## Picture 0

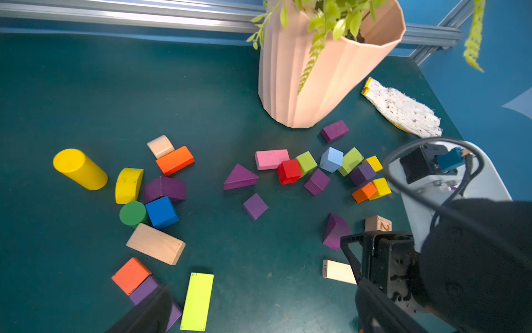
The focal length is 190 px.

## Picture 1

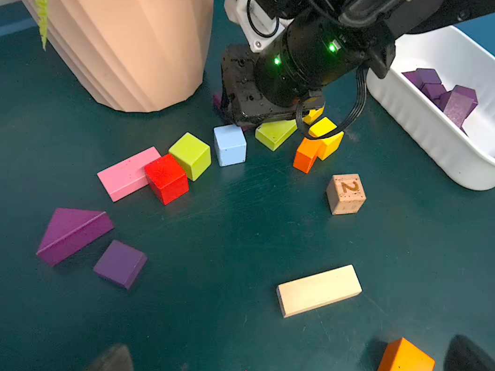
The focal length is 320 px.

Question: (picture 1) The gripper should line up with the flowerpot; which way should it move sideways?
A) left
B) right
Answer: A)

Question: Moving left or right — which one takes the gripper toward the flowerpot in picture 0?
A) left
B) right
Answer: B)

